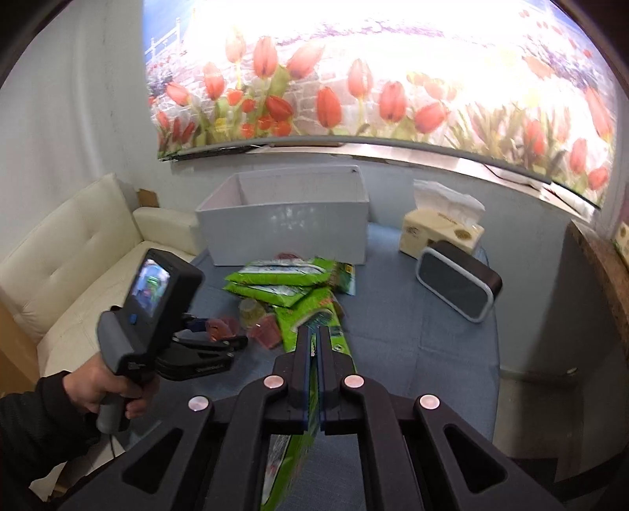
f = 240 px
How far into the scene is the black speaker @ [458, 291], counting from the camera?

Roughly 0.301 m from the viewpoint.

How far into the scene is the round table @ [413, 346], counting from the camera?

Roughly 0.282 m from the viewpoint.

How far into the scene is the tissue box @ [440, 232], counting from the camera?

Roughly 0.346 m from the viewpoint.

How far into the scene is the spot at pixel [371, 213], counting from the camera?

Roughly 0.609 m from the viewpoint.

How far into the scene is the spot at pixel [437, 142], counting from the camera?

Roughly 0.396 m from the viewpoint.

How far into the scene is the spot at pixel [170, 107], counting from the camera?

Roughly 0.600 m from the viewpoint.

